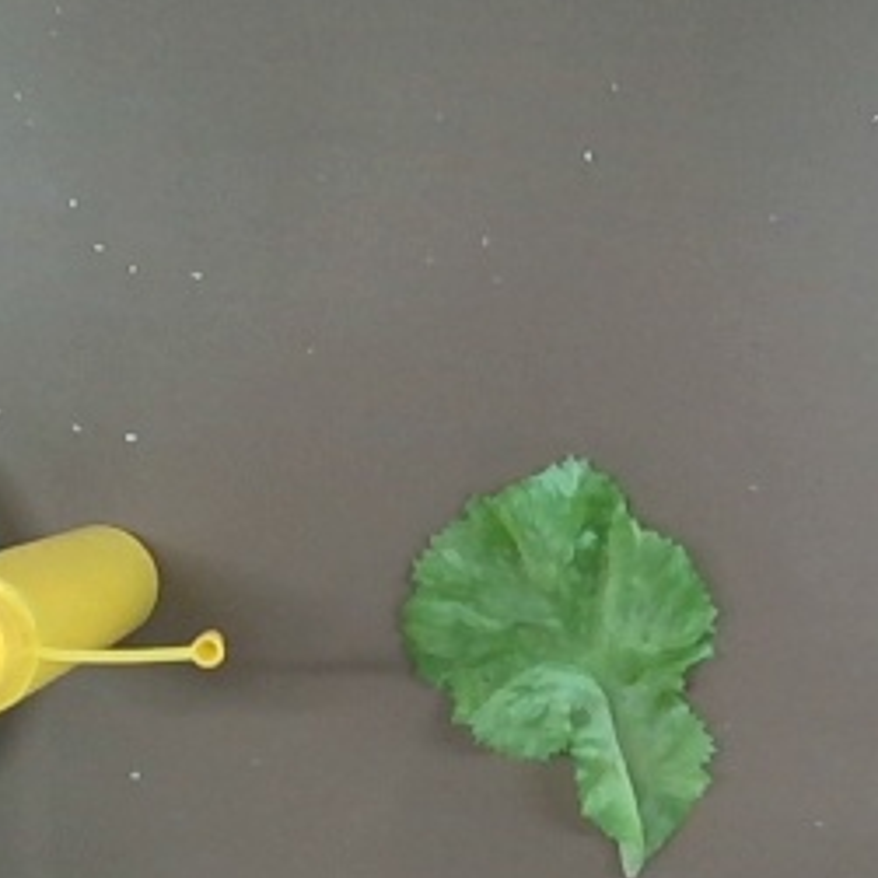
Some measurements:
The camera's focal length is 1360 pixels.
- Toward the yellow squeeze bottle: must the green lettuce leaf shift left or right in the frame?
= left
- Quick one: the green lettuce leaf wider than 70 mm? Reply YES or NO.
= YES.
